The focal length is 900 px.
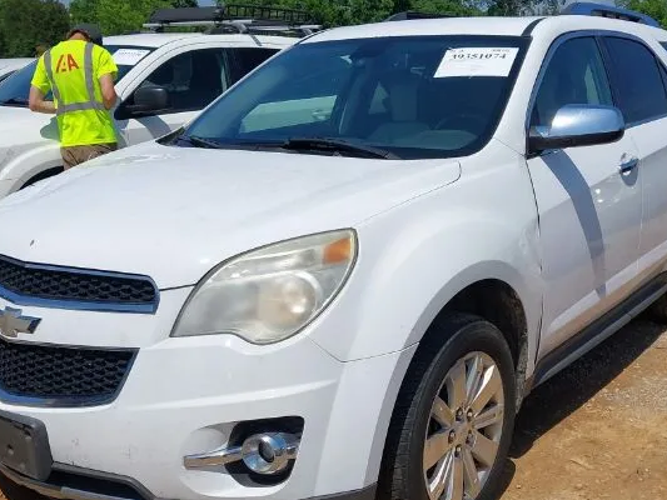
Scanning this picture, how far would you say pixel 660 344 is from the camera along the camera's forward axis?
17.4 ft

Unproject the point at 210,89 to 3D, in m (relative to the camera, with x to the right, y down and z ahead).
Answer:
(-1.03, -1.34, 7.69)

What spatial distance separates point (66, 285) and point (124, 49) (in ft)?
16.9

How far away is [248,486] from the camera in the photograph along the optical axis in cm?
253

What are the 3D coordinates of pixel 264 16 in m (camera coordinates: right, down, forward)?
(-0.81, -2.77, 10.92)

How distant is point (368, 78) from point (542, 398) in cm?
182

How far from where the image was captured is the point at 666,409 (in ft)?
14.1

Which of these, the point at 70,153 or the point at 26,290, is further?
the point at 70,153

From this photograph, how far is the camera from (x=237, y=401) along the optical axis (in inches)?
96.7

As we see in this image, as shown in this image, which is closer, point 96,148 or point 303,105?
point 303,105

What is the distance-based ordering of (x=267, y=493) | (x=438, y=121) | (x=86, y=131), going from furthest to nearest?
(x=86, y=131) > (x=438, y=121) > (x=267, y=493)

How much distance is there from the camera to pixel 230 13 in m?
10.8

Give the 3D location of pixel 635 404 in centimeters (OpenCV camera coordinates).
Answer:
(149, 76, 438)

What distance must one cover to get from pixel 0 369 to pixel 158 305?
646 mm

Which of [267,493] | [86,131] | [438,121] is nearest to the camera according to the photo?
[267,493]

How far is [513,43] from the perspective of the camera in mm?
3813

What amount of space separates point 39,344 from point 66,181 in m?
0.92

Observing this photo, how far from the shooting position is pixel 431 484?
9.48 feet

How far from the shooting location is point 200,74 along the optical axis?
7.63 meters

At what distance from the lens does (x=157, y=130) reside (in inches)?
286

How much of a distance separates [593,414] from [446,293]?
1.83m

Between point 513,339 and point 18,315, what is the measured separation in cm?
173

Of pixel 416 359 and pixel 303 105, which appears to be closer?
pixel 416 359
